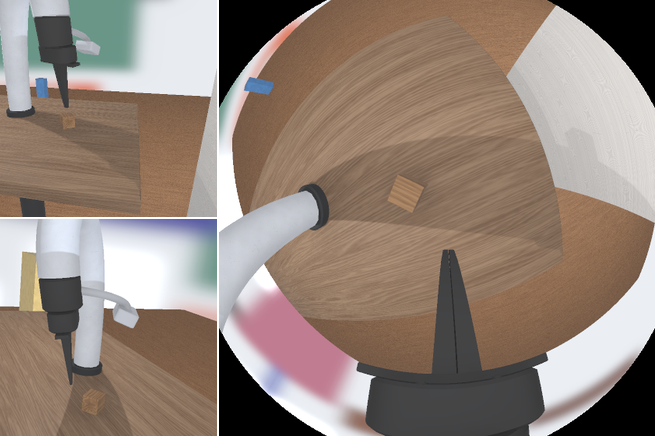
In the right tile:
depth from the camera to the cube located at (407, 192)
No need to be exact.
~18 cm.

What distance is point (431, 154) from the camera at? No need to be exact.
~19 cm.

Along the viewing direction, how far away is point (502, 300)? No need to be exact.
~132 cm.

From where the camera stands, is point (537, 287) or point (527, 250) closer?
Point (527, 250).

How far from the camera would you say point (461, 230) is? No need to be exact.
~22 cm.

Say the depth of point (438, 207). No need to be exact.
~22 cm.

